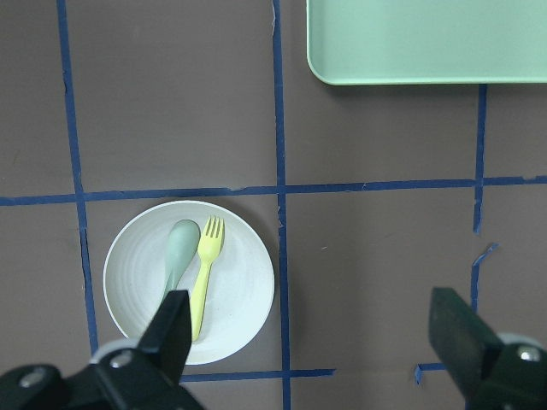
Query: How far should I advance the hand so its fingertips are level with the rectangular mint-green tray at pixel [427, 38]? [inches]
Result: 13.2 in.
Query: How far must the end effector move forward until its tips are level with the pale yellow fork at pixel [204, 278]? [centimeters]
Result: 29.2 cm.
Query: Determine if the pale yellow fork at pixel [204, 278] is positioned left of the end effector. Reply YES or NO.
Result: YES.
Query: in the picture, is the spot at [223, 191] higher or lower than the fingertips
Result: Higher.
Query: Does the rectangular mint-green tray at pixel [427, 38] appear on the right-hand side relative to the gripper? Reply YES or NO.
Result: YES.
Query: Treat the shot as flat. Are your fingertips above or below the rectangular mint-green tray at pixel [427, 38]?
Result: Below.
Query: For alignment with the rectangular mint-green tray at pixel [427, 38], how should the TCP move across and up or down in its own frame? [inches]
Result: Right by 5.8 in; up by 6.4 in.
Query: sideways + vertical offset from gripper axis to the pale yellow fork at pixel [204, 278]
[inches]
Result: Left by 4.2 in; down by 4.4 in.
